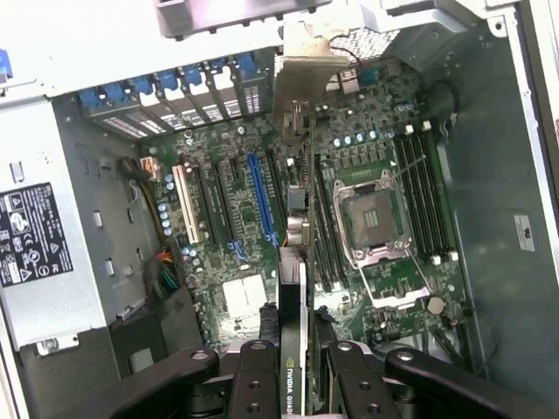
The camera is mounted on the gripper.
Depth-wise, of the processor socket near [372, 214] and the gpu near [294, 288], the nearer is the gpu.
The spot at pixel [293, 347] is at a depth of 0.133 m.
From the viewpoint of this photo, the spot at pixel [507, 69] is 0.251 m away.
Straight-line distance, the processor socket near [372, 214] to the gpu near [294, 288]: 0.275 m.
Out of the spot at pixel [251, 93] and the spot at pixel [325, 268], closest to the camera is the spot at pixel [251, 93].
